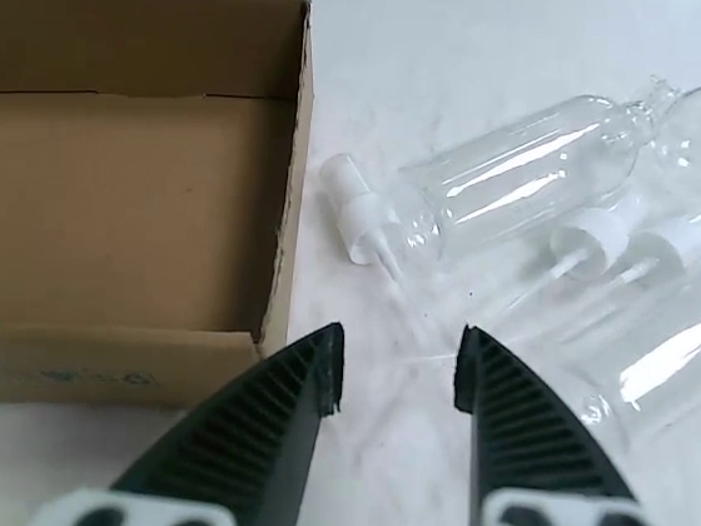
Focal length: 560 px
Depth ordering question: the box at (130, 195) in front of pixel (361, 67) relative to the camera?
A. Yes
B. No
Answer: A.
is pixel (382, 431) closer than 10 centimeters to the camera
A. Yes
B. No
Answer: B.
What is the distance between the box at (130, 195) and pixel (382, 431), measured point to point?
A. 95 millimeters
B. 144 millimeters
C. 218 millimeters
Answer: B.
